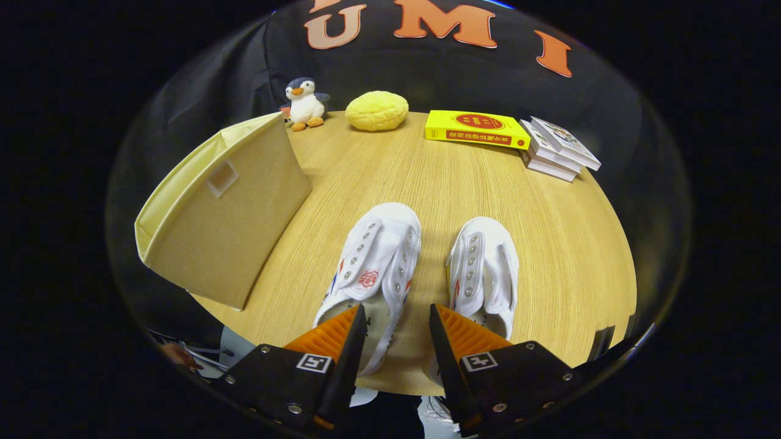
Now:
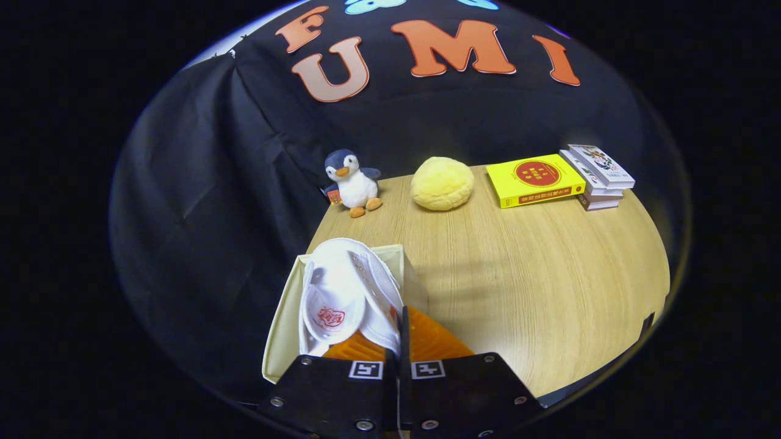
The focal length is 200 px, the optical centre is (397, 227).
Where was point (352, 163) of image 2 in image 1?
[308, 87]
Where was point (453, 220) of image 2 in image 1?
[373, 138]
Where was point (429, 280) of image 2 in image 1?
[319, 175]
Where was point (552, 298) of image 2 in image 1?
[443, 218]
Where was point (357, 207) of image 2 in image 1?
[300, 122]
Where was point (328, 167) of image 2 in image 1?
[288, 87]
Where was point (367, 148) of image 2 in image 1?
[336, 86]
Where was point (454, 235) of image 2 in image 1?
[366, 149]
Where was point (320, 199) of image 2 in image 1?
hidden
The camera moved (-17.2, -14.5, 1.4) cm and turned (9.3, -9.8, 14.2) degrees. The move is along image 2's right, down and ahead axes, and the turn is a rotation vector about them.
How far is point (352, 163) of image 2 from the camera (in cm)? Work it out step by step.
Match in image 1: (308, 87)
Lens distortion: too large to triangulate
Estimated depth ~ 53.0 cm
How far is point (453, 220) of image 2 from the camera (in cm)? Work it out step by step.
Match in image 1: (373, 138)
Lens distortion: too large to triangulate
Estimated depth ~ 49.3 cm
